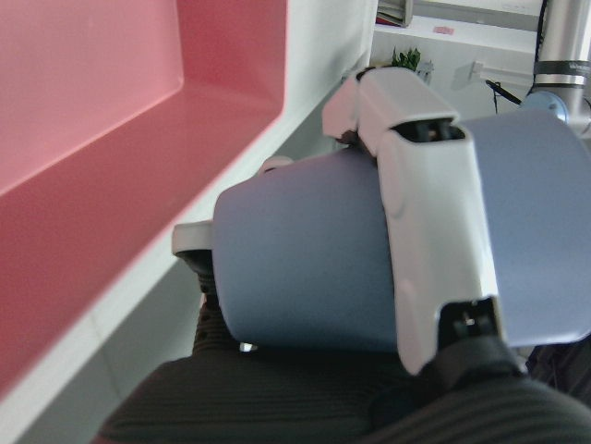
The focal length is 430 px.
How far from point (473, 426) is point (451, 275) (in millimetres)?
24

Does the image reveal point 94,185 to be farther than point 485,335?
Yes

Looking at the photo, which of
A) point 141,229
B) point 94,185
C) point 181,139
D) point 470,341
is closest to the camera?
point 470,341

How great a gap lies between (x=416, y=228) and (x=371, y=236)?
21 mm

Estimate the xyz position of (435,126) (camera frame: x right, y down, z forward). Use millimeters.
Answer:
(27, -19, 82)

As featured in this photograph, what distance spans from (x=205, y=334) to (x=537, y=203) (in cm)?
9.8

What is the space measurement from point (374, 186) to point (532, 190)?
33 mm

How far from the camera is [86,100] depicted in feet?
0.863

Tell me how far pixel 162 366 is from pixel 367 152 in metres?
0.070

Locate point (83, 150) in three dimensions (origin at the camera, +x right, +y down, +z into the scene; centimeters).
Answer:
(-13.4, -4.7, 26.9)

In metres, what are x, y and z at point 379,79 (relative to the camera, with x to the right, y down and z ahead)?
(0.018, -0.033, 0.096)

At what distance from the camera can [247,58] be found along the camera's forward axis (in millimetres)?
329

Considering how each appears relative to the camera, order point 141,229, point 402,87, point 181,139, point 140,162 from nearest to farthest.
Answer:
point 402,87 < point 141,229 < point 140,162 < point 181,139

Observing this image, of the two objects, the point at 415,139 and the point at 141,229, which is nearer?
the point at 415,139

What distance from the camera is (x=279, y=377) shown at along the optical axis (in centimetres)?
9.2

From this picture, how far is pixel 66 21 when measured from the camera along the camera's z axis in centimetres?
23.3

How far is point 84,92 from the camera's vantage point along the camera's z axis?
260 mm

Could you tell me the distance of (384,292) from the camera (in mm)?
96

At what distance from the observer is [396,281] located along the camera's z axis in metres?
0.083

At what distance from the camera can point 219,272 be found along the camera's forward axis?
0.106 metres

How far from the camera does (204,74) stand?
0.346 meters

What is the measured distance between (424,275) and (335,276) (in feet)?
0.089
